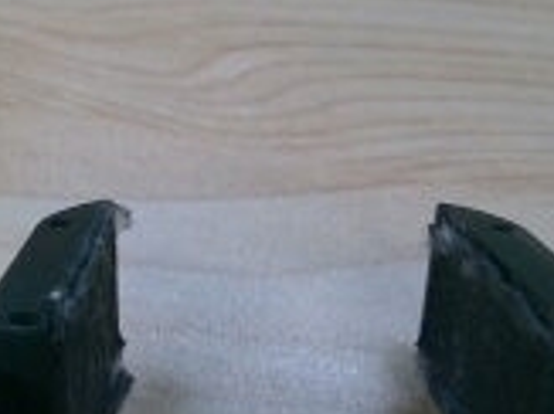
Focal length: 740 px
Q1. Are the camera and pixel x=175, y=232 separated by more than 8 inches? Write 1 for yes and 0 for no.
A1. 0

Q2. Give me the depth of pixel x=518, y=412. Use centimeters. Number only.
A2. 7.7

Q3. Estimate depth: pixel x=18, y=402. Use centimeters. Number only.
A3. 7.0

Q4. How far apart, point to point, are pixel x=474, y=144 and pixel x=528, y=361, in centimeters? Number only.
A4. 7.3

